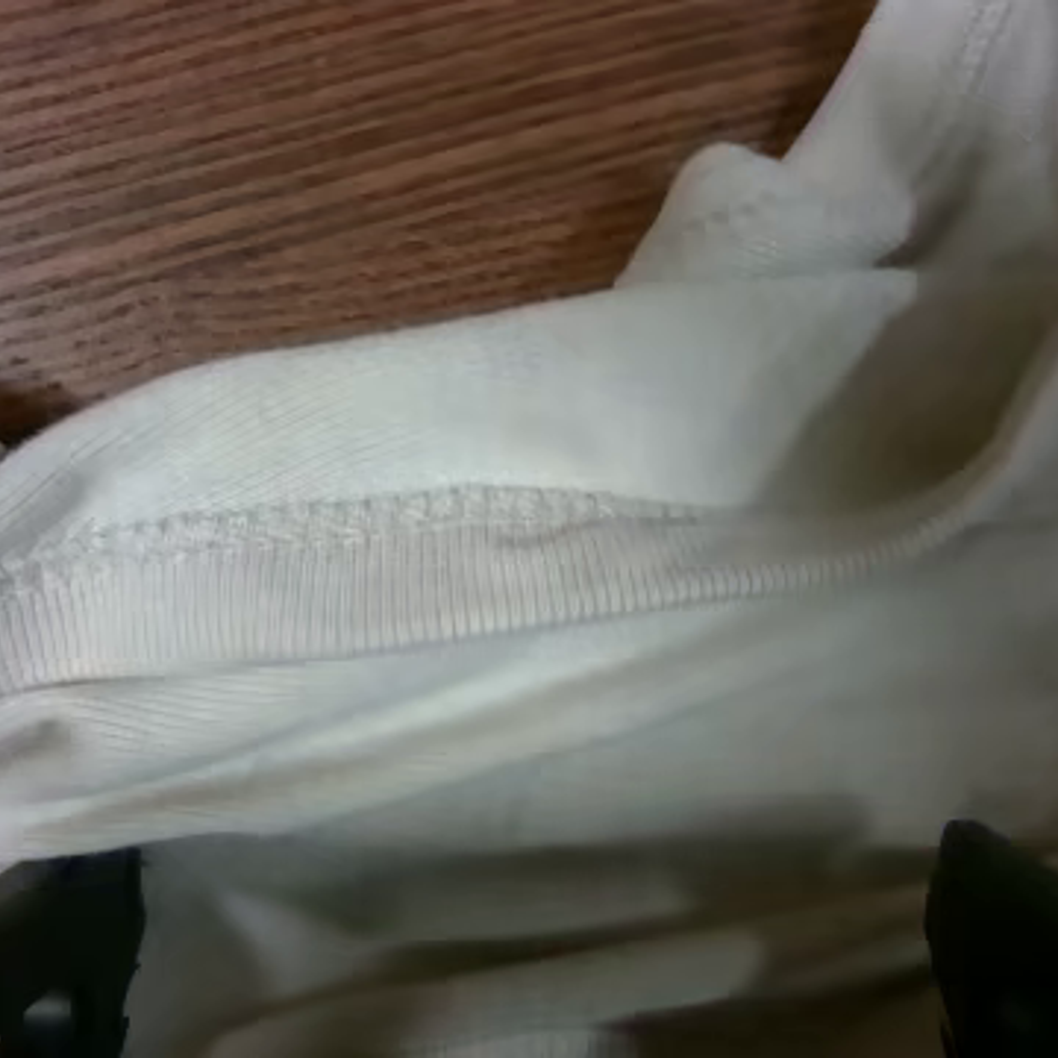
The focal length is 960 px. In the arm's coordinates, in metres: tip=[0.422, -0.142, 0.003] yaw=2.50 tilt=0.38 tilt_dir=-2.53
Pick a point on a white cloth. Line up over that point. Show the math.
White cloth: at (545, 615)
Where the gripper would land: (523, 828)
Error right in the picture ≈ 0.001 m
Error up in the picture ≈ 0.025 m
Picture right, in the arm's axes = (cos(yaw), sin(yaw)) = (cos(2.50), sin(2.50)) = (-0.801, 0.598)
Picture up, in the arm's axes = (-sin(yaw), cos(yaw)) = (-0.598, -0.801)
Move = error right × picture right + error up × picture up = 0.001 × (-0.801, 0.598) + 0.025 × (-0.598, -0.801) = (-0.016, -0.019) m
New position = tip + move = (0.422, -0.142) + (-0.016, -0.019) = (0.406, -0.161) m
Distance to move = √((-0.016)² + (-0.019)²) = 0.025 m
Lined up to begin with (within 0.02 m)? 0.025 ≥ 0.02, so no
